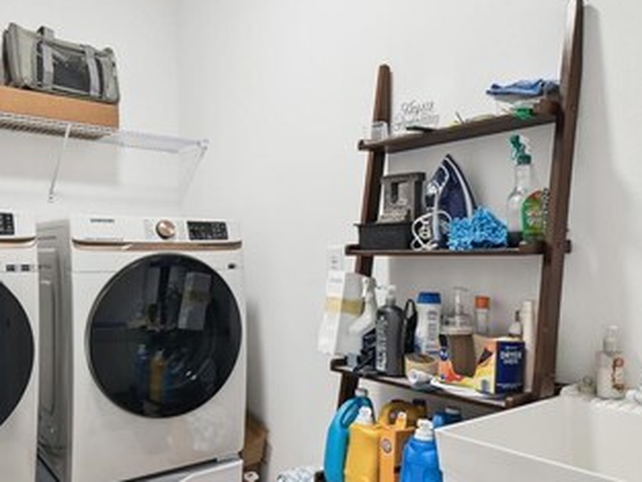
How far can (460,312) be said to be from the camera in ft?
5.54

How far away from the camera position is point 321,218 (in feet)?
7.33

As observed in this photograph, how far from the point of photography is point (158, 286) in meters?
2.09

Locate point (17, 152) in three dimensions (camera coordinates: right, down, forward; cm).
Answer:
(-136, -39, 252)

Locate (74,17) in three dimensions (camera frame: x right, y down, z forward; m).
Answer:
(-1.18, -1.06, 2.74)

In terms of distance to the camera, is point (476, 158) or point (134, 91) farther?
point (134, 91)

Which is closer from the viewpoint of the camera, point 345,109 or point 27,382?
point 27,382

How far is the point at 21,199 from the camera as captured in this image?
8.32ft

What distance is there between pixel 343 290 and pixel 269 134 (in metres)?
0.96

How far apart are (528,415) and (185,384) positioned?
1.26m

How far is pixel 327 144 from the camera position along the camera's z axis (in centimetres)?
222

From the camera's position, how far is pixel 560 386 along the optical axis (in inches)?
59.3

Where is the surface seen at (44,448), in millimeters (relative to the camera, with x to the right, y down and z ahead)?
(-1068, 798, 2135)

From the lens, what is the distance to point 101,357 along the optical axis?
1.92m

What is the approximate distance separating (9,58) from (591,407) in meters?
2.44

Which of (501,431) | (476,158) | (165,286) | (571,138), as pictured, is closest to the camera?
(501,431)

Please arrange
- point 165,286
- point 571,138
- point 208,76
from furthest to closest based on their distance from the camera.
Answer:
point 208,76 > point 165,286 > point 571,138

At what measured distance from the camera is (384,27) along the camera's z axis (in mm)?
2026

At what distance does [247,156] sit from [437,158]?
3.34 ft

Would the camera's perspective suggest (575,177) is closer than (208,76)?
Yes

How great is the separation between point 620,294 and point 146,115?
7.65 ft

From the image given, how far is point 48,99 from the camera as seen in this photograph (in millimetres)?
2377

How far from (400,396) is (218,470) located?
80cm
